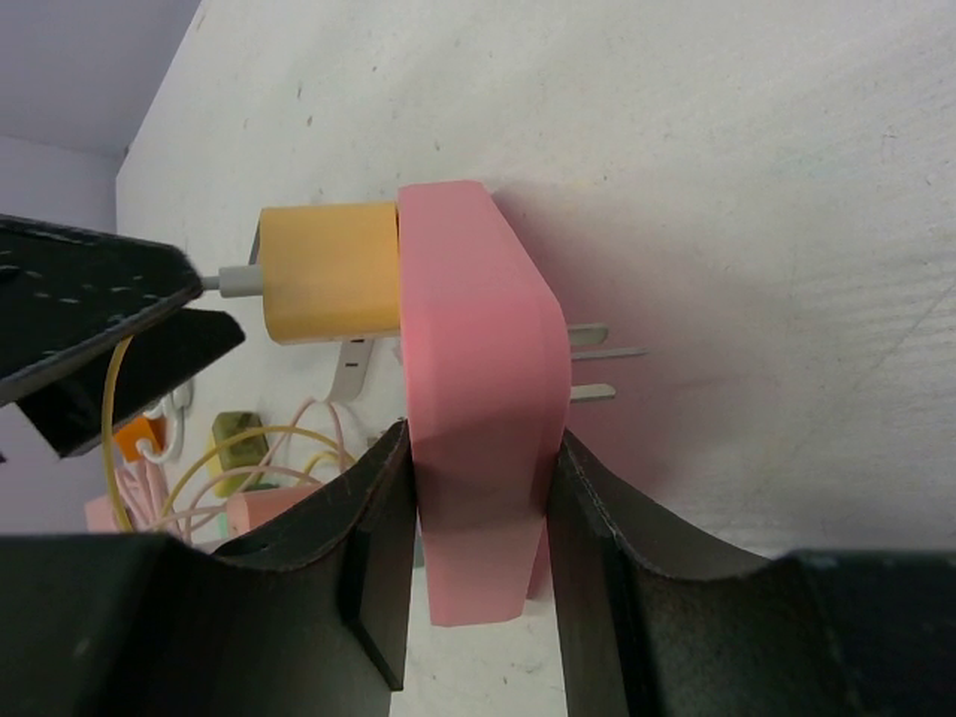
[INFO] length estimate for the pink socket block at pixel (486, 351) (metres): 0.14
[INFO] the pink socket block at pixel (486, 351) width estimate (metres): 0.03
